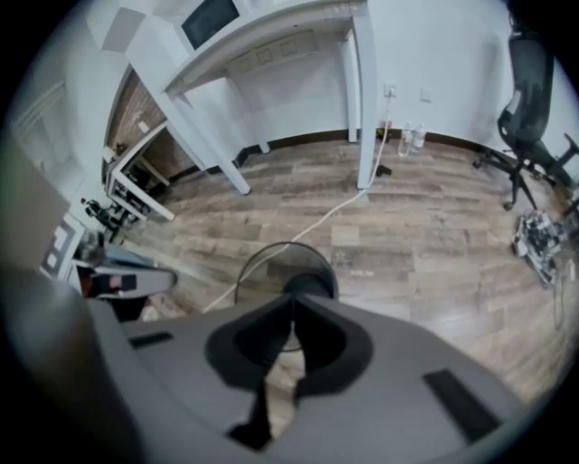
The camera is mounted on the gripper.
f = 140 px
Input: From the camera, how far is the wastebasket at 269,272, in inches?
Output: 22.4 inches.
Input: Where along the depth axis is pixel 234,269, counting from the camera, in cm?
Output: 62.5 centimeters.
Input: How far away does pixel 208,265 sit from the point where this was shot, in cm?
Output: 68.0 centimeters.
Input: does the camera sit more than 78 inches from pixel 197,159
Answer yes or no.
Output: No.
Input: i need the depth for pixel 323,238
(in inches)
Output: 22.9 inches.
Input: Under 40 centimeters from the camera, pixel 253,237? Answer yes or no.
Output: No.
